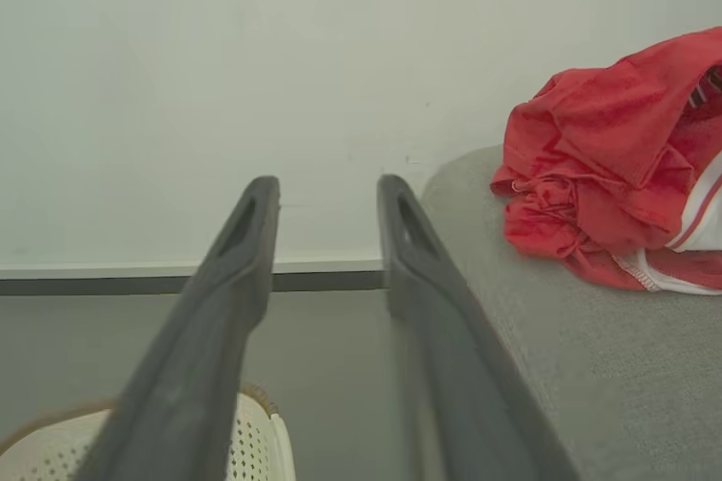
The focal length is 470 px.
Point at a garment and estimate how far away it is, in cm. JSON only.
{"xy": [657, 148], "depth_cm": 27.8}
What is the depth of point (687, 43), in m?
0.280
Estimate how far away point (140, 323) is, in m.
0.785
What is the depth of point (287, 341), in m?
0.735
